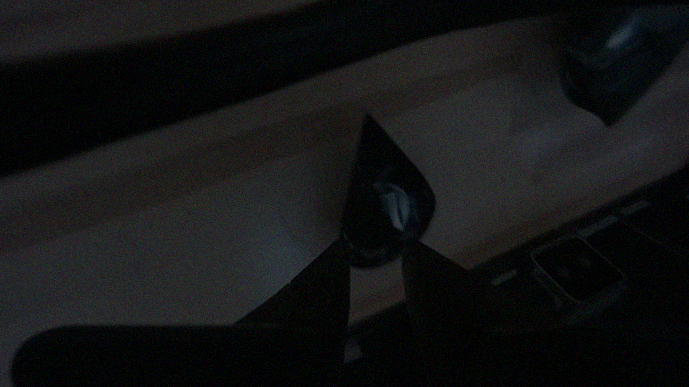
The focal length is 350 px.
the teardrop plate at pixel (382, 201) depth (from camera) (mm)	139
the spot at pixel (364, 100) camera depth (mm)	130
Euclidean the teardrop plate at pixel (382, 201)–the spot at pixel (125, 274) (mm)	103
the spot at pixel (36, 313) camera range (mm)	127
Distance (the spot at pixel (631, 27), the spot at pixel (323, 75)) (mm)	115
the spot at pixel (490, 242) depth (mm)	223
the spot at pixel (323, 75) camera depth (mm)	119
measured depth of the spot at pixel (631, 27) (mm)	127
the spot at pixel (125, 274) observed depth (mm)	133
